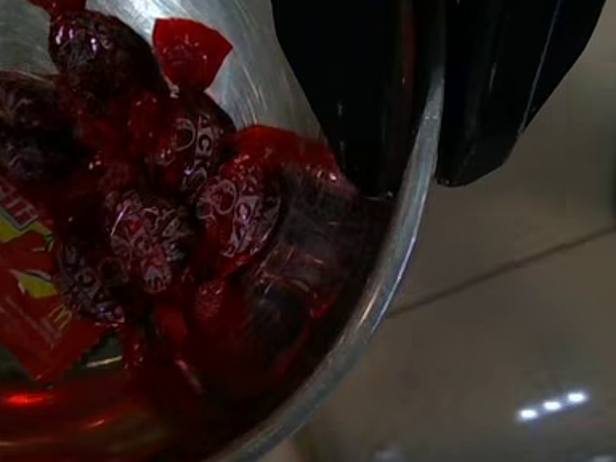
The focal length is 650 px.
| est. distance the surface at (39, 82) to the candy bowl @ (377, 292) | 4.0 inches |
| sensor-to-surface at (39, 82) distance | 6.0 inches |
| farther from viewpoint the surface at (106, 77) vs the candy bowl @ (377, 292) | the surface at (106, 77) |
| depth at the surface at (225, 265) | 5.6 inches |
| distance from the surface at (252, 283) to the surface at (225, 265) | 0.3 inches |
| the surface at (193, 379) observed depth | 5.8 inches |
| the surface at (167, 364) distance from lens | 5.9 inches |
